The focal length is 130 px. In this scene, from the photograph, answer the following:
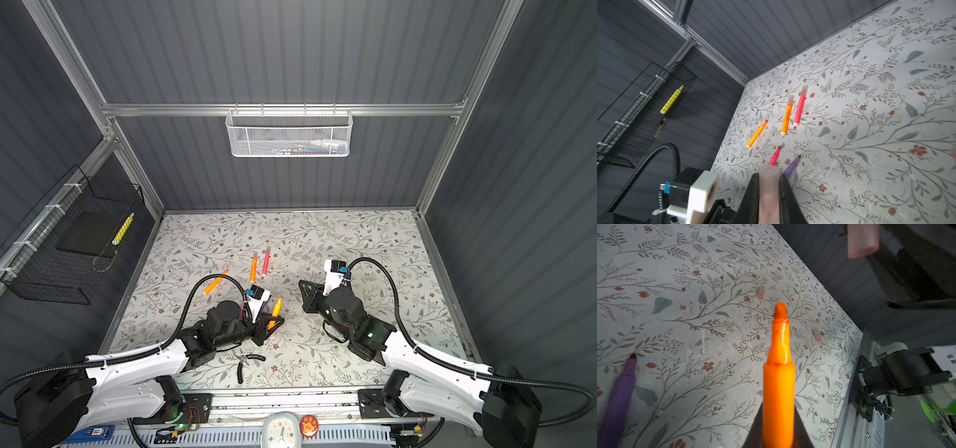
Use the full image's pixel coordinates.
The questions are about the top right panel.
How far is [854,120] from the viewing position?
10.70 inches

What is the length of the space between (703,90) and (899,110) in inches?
30.64

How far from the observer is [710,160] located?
67.1cm

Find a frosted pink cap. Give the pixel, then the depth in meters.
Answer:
[769,193], 0.074 meters

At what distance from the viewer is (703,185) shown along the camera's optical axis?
0.144 metres

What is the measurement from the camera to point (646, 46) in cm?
56.4

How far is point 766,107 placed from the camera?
0.543 metres

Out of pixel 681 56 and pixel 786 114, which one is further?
pixel 681 56

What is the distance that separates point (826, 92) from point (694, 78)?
534mm

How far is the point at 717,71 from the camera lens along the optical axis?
2.550 ft

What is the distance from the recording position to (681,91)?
492 mm

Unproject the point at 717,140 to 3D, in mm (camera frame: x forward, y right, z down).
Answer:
(713, -297, 167)

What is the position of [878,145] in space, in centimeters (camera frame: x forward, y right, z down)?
(22.5, 19.4, 6.1)

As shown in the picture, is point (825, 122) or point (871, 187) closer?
point (871, 187)

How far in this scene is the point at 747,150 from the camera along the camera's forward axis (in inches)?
19.03

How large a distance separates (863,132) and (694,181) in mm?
295

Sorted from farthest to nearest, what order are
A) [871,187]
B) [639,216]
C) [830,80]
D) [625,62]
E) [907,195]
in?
[625,62], [639,216], [830,80], [871,187], [907,195]

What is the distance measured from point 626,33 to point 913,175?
96.0 cm
